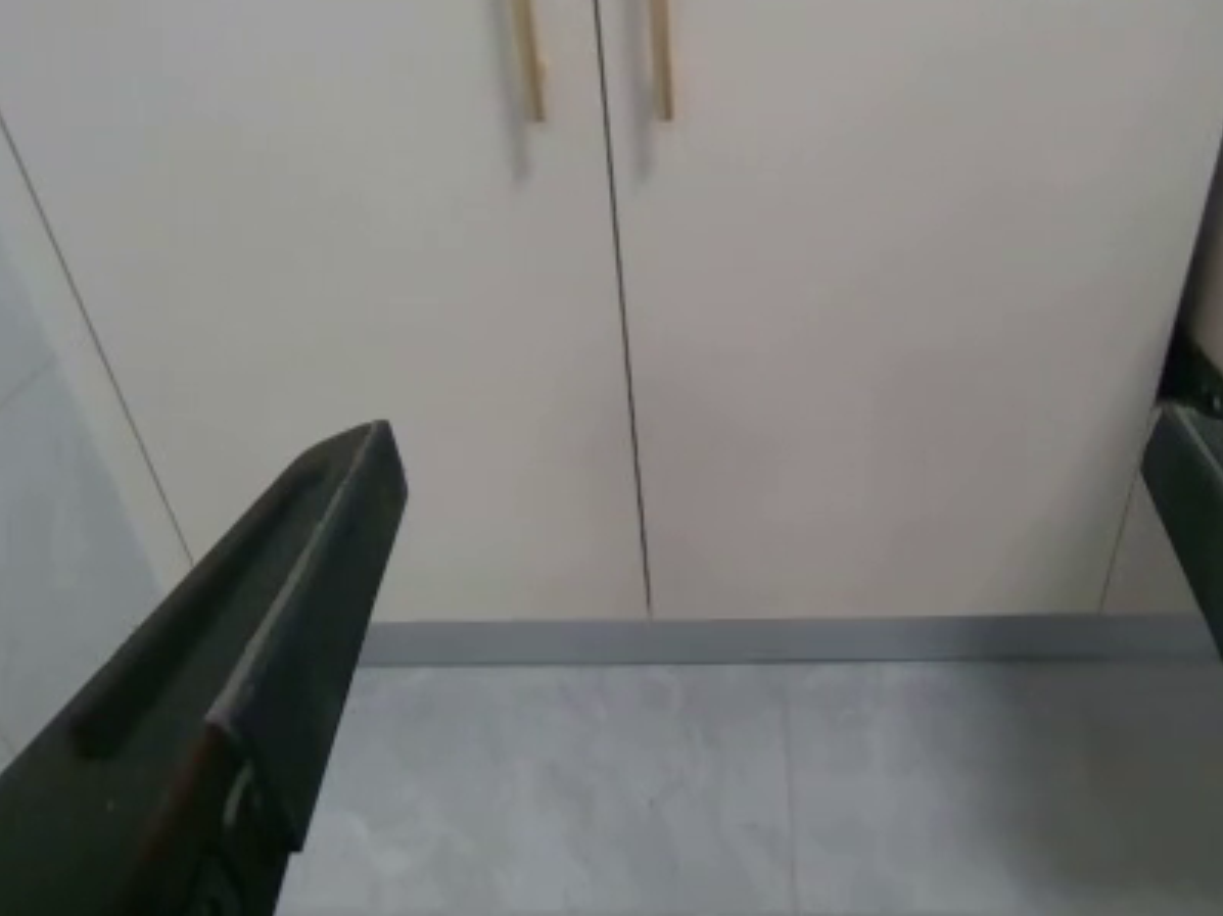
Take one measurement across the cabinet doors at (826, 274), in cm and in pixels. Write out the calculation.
Actual size ≈ 41.8 cm
Opposite edges: (623, 274), (1181, 274)
Size in the image = 1181 − 623 = 558 px
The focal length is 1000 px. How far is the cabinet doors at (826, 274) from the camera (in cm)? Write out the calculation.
Distance from the camera = focal length × actual size / size in the image = 1000 × 41.8 / 558 = 74.9 cm
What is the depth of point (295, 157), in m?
0.685
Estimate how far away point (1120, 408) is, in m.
0.812
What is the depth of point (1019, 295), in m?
0.753
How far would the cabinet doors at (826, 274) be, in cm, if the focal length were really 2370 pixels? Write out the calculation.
Distance from the camera = focal length × actual size / size in the image = 2370 × 41.8 / 558 = 177.5 cm
